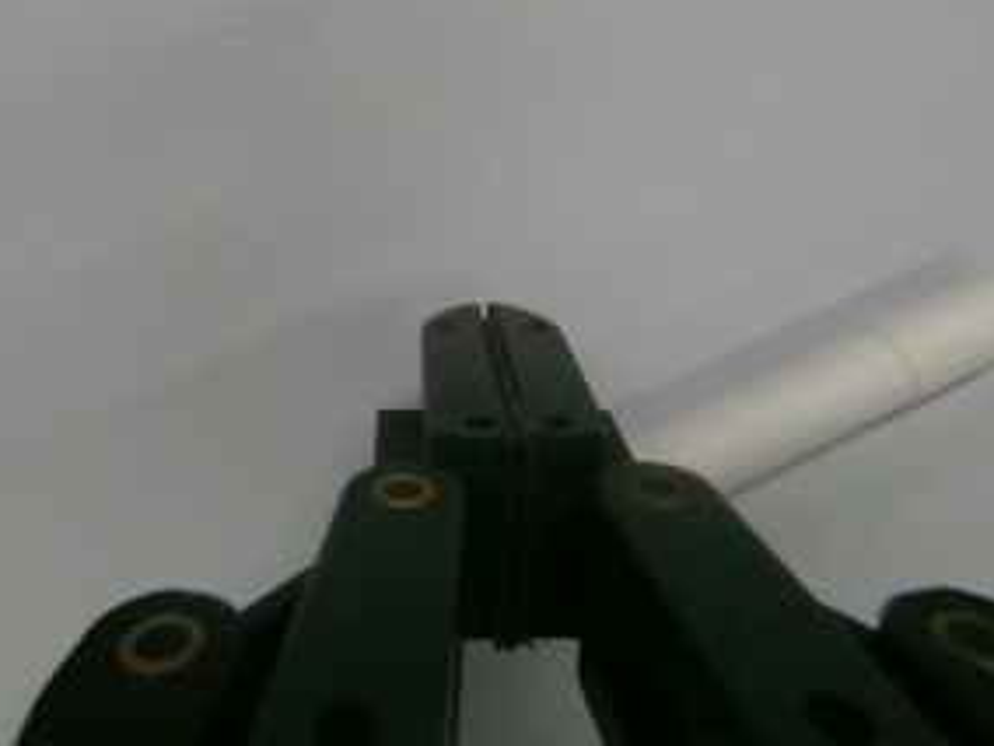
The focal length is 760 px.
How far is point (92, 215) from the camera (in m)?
0.130
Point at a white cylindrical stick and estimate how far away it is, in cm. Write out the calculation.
Pixel: (869, 376)
Opposite edges: (831, 349), (867, 425)
Apparent span = √((867 - 831)² + (425 - 349)²) = 84 px
Real span ≈ 1.2 cm
Distance from the camera = focal length × real span / apparent span = 760 × 1.2 / 84 = 10.9 cm
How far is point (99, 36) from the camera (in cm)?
14.3
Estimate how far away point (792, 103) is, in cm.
13.7
